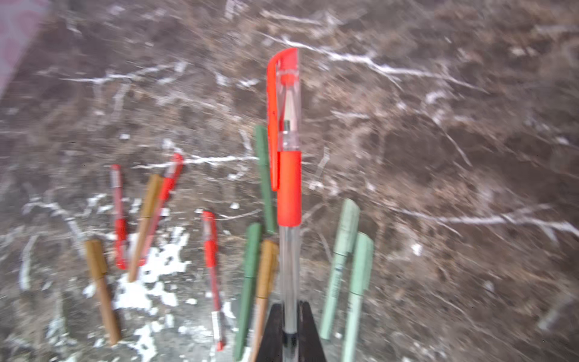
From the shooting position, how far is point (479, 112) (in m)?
0.236

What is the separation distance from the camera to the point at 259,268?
0.241 metres

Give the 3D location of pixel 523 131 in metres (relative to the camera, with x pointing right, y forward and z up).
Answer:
(0.259, 0.223, 0.051)

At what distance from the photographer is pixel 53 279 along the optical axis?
0.977 ft

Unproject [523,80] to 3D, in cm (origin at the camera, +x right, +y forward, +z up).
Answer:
(27.4, 23.5, 11.0)

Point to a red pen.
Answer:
(289, 188)

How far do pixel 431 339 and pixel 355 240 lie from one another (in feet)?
0.357

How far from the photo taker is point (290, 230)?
0.243 feet

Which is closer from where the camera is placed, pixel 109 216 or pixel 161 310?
pixel 161 310

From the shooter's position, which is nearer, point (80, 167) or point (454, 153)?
point (454, 153)

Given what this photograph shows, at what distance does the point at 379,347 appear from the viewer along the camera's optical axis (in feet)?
0.666

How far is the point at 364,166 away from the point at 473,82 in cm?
16.3

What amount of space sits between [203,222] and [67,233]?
23.3cm

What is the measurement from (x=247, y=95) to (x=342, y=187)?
0.626 ft

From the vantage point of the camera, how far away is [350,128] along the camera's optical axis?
262 mm

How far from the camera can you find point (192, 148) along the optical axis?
30.3 cm

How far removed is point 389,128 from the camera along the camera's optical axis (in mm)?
253

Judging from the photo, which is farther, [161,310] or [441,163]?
[161,310]
